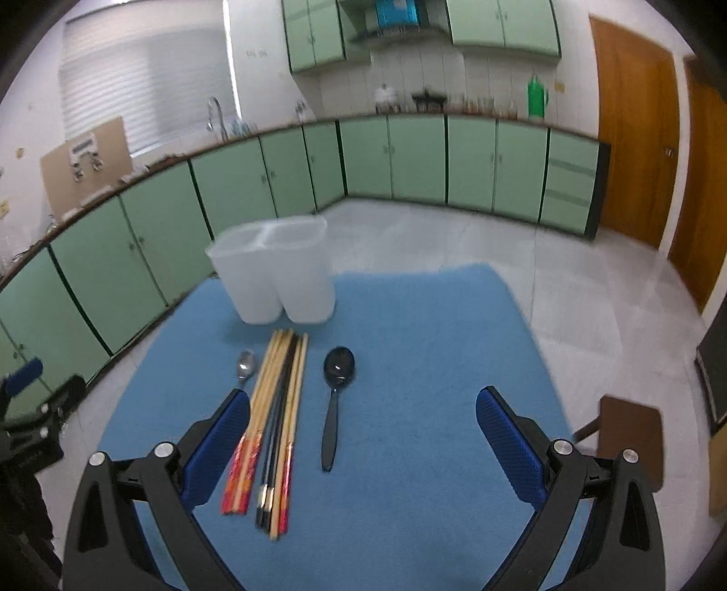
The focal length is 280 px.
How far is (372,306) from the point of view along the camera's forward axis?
0.383m

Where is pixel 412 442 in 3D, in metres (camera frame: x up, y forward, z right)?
(-0.119, 0.228, 0.044)

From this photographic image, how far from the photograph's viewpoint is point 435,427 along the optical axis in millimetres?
236

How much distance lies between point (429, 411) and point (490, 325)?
5.89 inches

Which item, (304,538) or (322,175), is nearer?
(304,538)

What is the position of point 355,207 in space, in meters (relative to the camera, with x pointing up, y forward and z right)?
(0.865, 2.265, -0.071)

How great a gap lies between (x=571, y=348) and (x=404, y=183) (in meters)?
1.776

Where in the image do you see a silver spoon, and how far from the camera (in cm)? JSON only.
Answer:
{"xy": [246, 366], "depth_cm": 31.1}

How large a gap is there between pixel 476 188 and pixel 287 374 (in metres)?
2.017

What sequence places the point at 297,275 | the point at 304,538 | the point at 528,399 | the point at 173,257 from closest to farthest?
the point at 304,538, the point at 528,399, the point at 297,275, the point at 173,257

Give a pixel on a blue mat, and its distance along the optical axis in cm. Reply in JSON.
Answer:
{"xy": [423, 363], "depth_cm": 29.8}

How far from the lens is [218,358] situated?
332mm

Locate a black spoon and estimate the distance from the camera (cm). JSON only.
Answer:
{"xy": [335, 395], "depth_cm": 26.8}

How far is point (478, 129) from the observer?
4.974 ft

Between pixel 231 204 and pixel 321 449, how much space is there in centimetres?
162.3

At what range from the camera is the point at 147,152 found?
4.044 feet

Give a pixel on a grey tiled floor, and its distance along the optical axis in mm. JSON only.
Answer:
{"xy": [567, 282], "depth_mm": 1198}

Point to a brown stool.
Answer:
(632, 436)

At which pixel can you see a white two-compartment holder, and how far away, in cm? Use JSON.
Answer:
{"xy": [277, 270], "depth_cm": 30.7}

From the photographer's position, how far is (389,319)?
0.359 m

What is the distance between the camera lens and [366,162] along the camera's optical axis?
84.91 inches

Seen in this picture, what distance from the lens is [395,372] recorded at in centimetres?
29.3

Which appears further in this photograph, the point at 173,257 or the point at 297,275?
the point at 173,257
